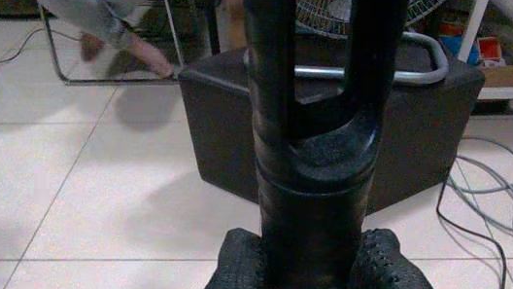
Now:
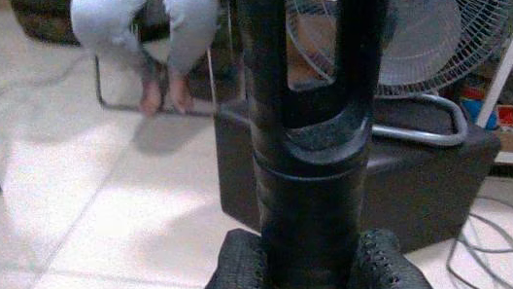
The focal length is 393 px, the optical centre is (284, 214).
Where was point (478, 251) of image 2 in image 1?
[467, 193]
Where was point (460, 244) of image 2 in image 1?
[448, 188]
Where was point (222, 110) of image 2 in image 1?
[190, 70]
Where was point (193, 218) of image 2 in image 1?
[172, 190]
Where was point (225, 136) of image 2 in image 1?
[193, 99]
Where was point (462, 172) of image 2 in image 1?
[445, 112]
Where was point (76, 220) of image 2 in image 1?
[49, 205]
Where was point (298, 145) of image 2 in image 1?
moved
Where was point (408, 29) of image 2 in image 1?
out of view
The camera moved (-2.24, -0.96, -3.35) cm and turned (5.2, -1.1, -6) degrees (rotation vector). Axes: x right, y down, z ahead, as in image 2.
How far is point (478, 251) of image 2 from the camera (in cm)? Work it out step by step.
Match in image 1: (467, 193)
Lens distortion: small
Corrected for the turn = (467, 193) rotated by (-5.2, 1.1, 6) degrees = (476, 248)
Shift in y = 248 - 251 = -3 px, too small to triangulate
Estimated depth ~ 100.7 cm
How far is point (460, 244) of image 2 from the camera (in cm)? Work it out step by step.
Match in image 1: (448, 188)
Lens distortion: small
Corrected for the turn = (448, 188) rotated by (-5.2, 1.1, 6) degrees = (457, 241)
Shift in x = 457 - 460 = -3 px, too small to triangulate
Estimated depth ~ 102.2 cm
